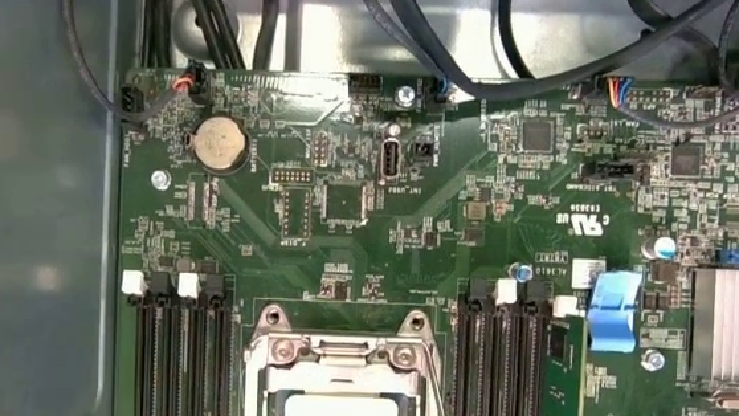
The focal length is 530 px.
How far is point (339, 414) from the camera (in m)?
0.197
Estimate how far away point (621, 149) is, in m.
0.203
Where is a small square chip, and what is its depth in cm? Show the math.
Pixel: (685, 158)
Endpoints: (686, 142), (686, 175)
Apparent span = 175 − 142 = 33 px
Real span ≈ 1.3 cm
Distance = focal length × real span ÷ apparent span = 530 × 1.3 ÷ 33 = 20.9 cm
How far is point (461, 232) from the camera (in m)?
0.204
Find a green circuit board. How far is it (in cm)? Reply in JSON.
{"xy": [318, 233], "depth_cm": 20.5}
